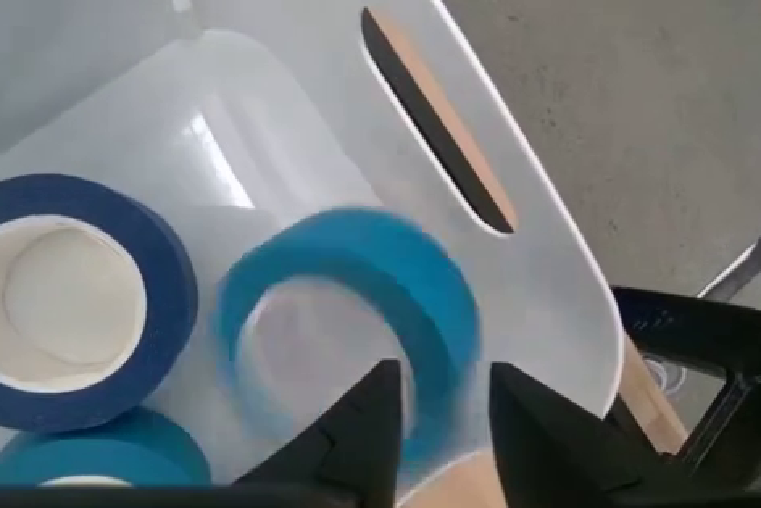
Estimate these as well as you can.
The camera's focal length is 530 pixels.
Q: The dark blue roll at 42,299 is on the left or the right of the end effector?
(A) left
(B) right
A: A
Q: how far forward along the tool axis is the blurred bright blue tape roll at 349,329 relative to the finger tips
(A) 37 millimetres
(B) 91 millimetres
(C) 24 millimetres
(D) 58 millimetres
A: A
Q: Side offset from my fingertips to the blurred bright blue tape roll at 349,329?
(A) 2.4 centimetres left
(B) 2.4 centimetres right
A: A
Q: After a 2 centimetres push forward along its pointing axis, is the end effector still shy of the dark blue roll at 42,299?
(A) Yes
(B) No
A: A
